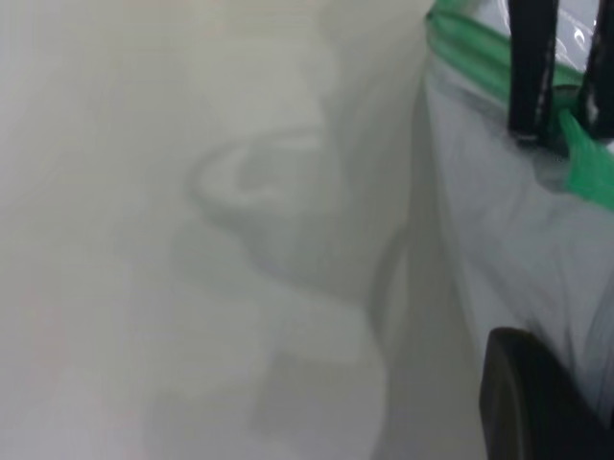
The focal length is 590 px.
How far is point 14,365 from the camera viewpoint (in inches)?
7.49

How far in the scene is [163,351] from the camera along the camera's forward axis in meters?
0.19

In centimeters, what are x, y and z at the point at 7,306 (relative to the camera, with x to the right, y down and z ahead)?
(-10.4, 2.4, 20.1)

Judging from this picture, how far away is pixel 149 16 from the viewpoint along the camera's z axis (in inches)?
11.24

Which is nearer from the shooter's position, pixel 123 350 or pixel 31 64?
pixel 123 350

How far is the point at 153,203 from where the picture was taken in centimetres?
22.6

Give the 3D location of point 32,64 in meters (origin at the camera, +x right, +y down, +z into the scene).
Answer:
(-0.126, -0.078, 0.267)

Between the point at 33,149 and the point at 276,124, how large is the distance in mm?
99

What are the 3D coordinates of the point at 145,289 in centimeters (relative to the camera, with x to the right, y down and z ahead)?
(-5.9, 1.9, 20.6)

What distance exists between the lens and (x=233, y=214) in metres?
0.22

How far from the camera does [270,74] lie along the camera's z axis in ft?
0.87

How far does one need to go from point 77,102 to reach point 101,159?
36 mm

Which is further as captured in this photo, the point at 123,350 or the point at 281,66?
the point at 281,66

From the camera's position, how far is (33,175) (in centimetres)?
23.2

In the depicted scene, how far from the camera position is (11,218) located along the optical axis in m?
0.22

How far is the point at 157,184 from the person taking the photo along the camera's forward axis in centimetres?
23.1

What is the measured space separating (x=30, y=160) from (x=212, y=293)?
0.318 ft

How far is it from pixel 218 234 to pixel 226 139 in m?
0.05

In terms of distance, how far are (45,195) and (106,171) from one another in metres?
0.02

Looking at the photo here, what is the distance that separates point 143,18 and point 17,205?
4.55 inches
